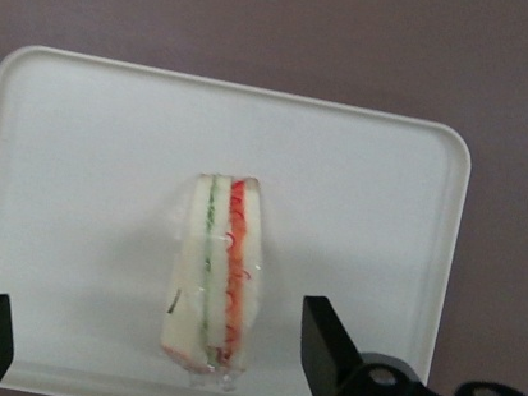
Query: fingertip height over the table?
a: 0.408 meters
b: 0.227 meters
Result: b
